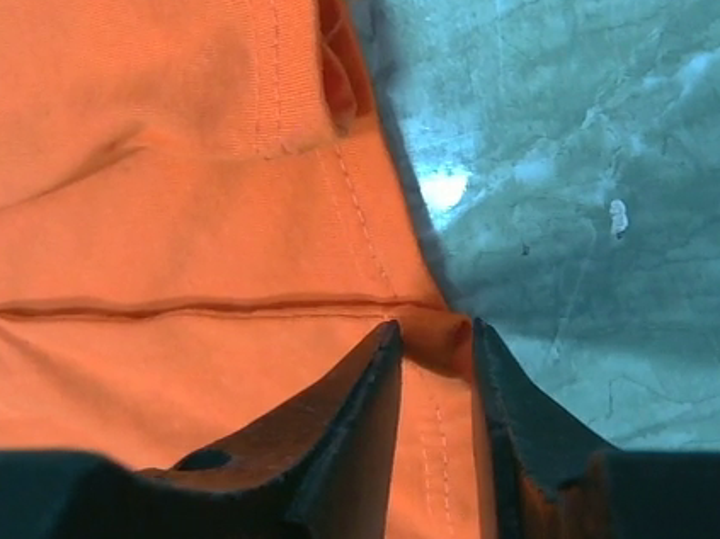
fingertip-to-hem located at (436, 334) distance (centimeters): 0.8
